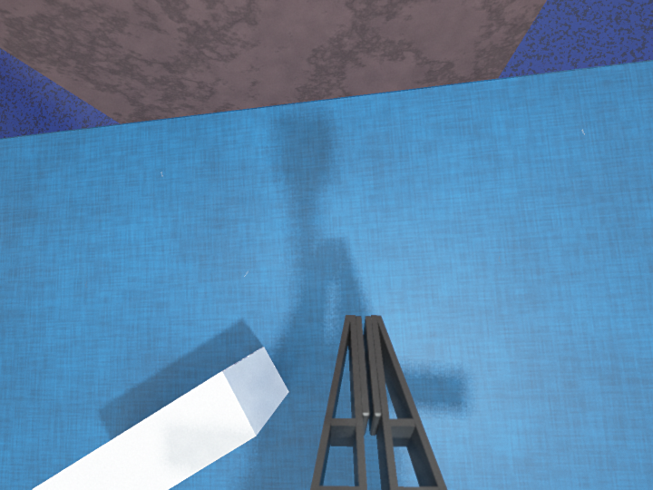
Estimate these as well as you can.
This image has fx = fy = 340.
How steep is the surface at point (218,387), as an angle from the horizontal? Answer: 0°
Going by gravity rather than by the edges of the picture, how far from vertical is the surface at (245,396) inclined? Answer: 0°
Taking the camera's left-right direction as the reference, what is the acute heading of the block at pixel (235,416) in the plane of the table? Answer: 32°
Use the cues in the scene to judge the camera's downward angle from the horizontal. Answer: 80°
